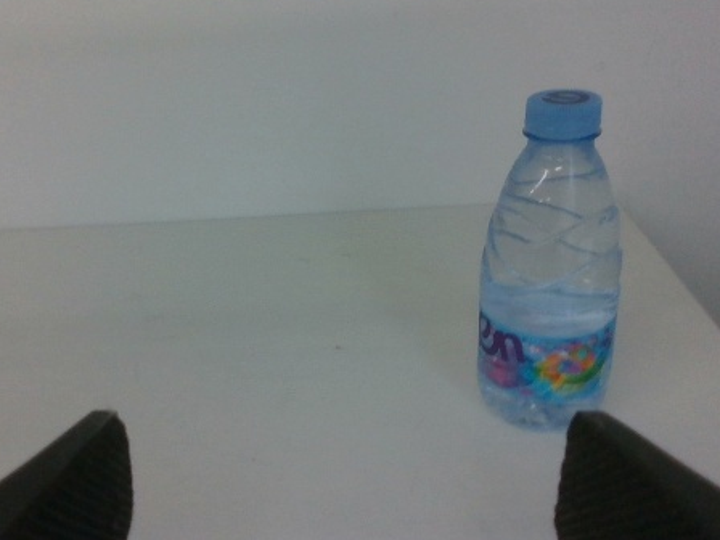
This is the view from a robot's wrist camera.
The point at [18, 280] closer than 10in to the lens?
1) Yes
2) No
2

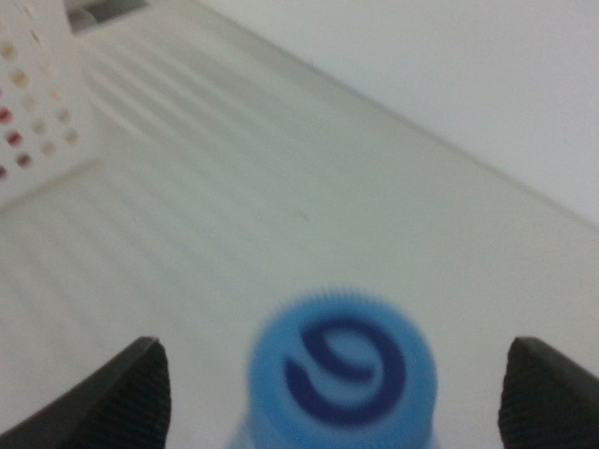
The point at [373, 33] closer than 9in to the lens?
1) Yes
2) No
2

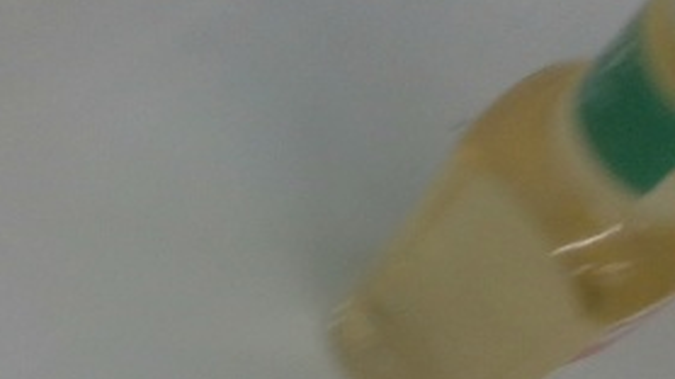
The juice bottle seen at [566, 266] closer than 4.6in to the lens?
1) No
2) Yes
1

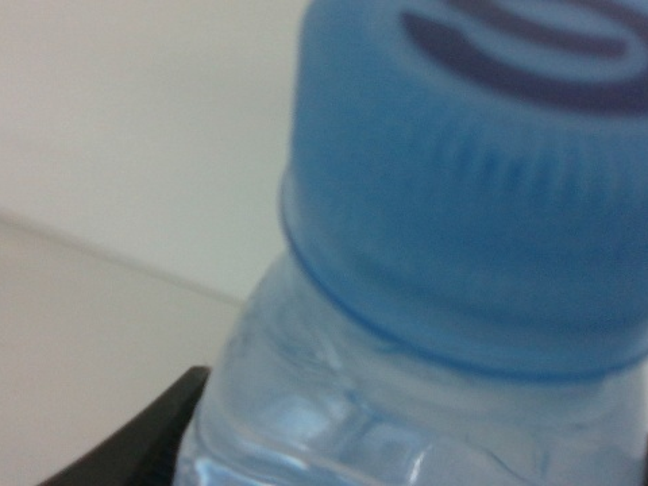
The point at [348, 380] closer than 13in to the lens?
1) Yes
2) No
1

